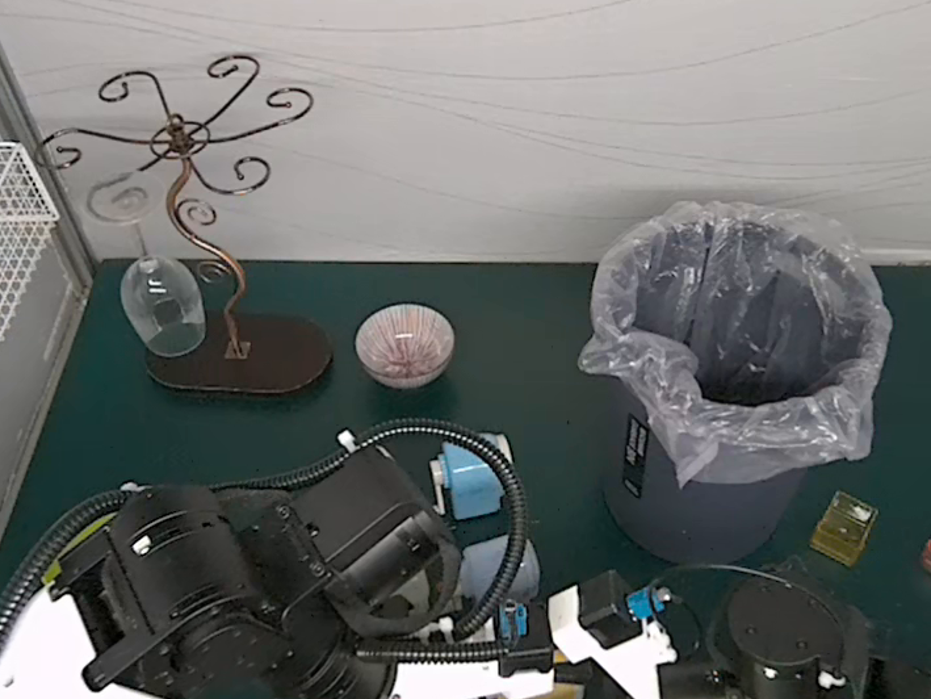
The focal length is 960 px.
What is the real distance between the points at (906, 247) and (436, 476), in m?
0.709
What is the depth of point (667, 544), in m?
0.981
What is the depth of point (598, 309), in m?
0.807
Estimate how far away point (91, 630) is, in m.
0.404
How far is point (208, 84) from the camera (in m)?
0.954
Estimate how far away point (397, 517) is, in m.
0.451
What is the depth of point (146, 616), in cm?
39.1
